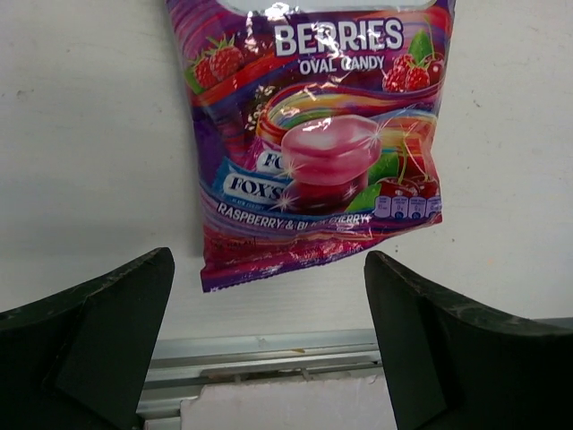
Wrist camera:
1. For this image, determine the depth of the surface at (492, 127). Report lengths in cm. Digits only.
20.8
2. For this image, determine the depth of the surface at (22, 88). Report lengths in cm. Digits only.
14.7
3. For this image, determine the depth of the surface at (344, 379). Report lengths in cm. Digits only.
25.8
4. For this image, determine the depth of the surface at (233, 353). Report lengths in cm. Digits only.
23.3
5. For this image, determine the depth of the surface at (64, 138). Report lengths in cm. Digits only.
15.8
6. For this image, determine the depth of the surface at (326, 355). Report lengths in cm. Digits only.
25.3
